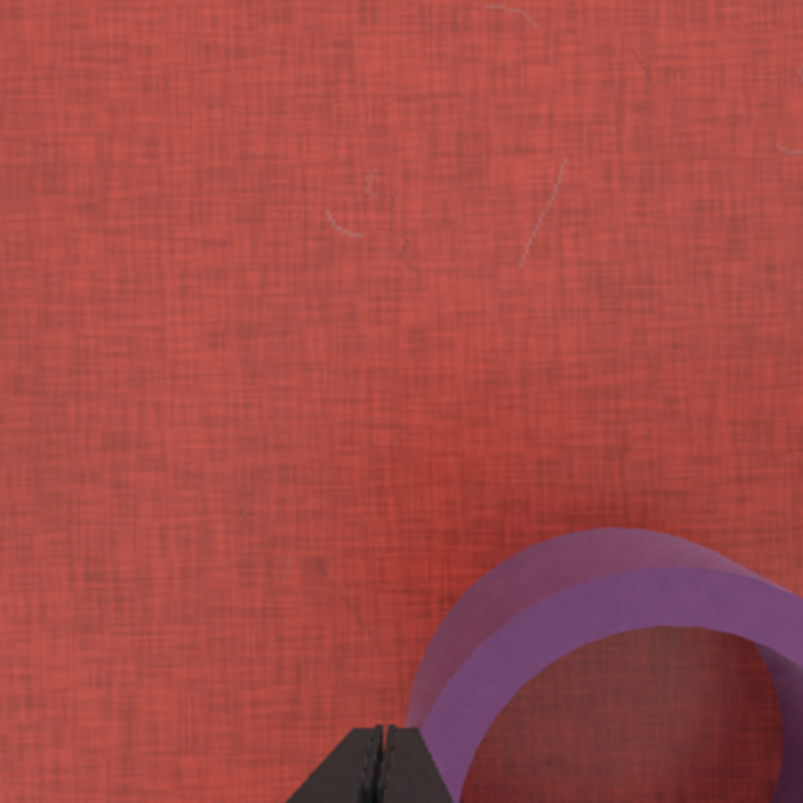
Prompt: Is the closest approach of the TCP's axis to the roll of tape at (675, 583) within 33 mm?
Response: No

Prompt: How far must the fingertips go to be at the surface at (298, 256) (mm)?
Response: 115 mm

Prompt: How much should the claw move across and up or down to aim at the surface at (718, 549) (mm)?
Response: 71 mm to the right, 23 mm up

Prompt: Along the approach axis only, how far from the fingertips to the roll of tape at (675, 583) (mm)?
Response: 19 mm

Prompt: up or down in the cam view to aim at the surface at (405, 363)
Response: Up

